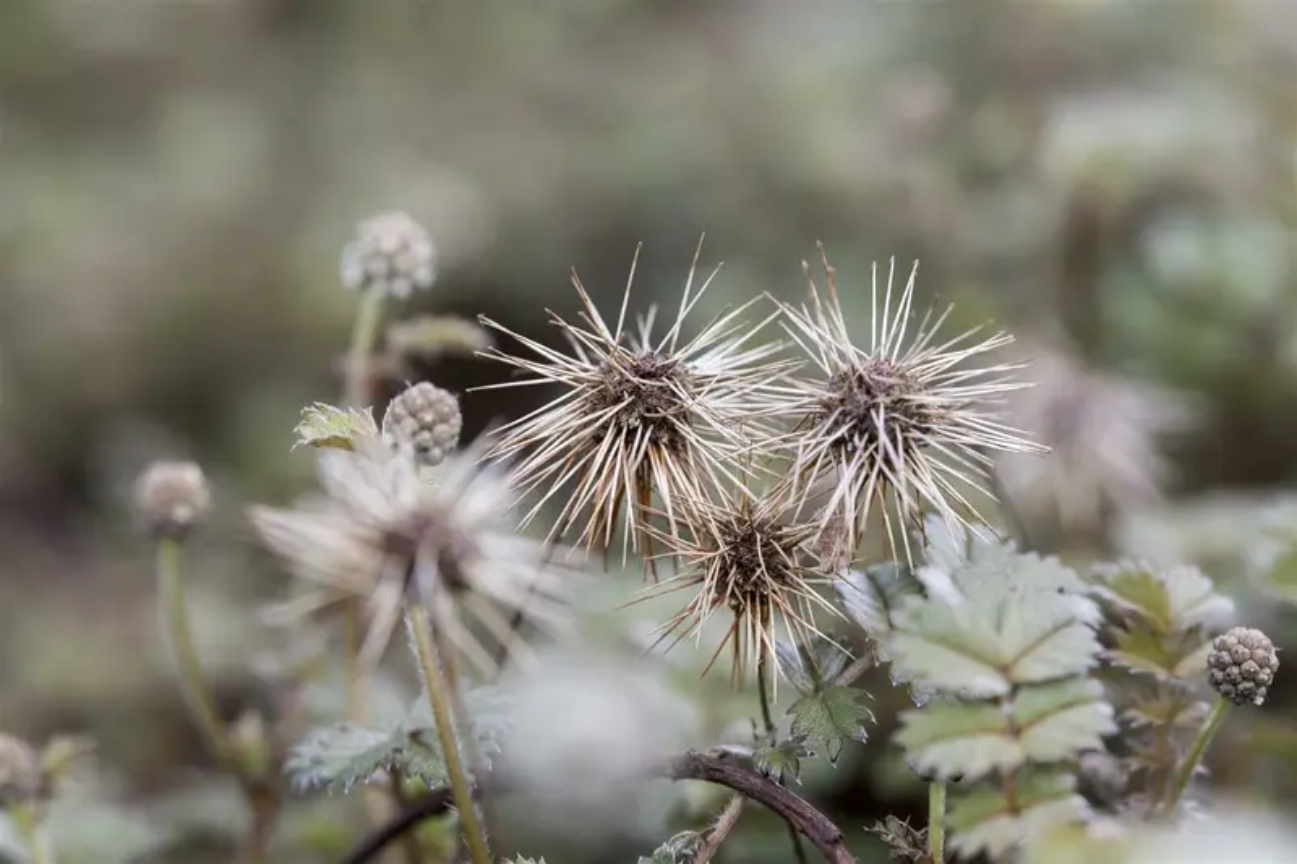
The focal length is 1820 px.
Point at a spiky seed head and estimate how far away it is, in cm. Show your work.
Pixel: (636, 417)
Edge pixels: (522, 491), (762, 323)
Apparent size = sqrt((762 - 522)^2 + (491 - 323)^2) = 293 px
Actual size ≈ 2.9 cm
Distance = focal length * actual size / apparent size = 1820 * 2.9 / 293 = 18.0 cm
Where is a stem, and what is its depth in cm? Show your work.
Pixel: (190, 655)
Edge pixels: (158, 542), (240, 778)
Apparent size = sqrt((240 - 158)^2 + (778 - 542)^2) = 250 px
Actual size ≈ 2.9 cm
Distance = focal length * actual size / apparent size = 1820 * 2.9 / 250 = 21.1 cm
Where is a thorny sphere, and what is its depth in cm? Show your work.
Pixel: (873, 402)
Edge pixels: (821, 401), (931, 409)
Apparent size = sqrt((931 - 821)^2 + (409 - 401)^2) = 110 px
Actual size ≈ 1.1 cm
Distance = focal length * actual size / apparent size = 1820 * 1.1 / 110 = 18.2 cm
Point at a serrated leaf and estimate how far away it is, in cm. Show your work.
Pixel: (1007, 730)
Edge pixels: (902, 746), (1111, 712)
Apparent size = sqrt((1111 - 902)^2 + (746 - 712)^2) = 212 px
Actual size ≈ 1.8 cm
Distance = focal length * actual size / apparent size = 1820 * 1.8 / 212 = 15.5 cm
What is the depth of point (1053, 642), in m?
0.158
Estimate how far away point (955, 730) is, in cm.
15.4
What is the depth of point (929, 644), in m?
0.156
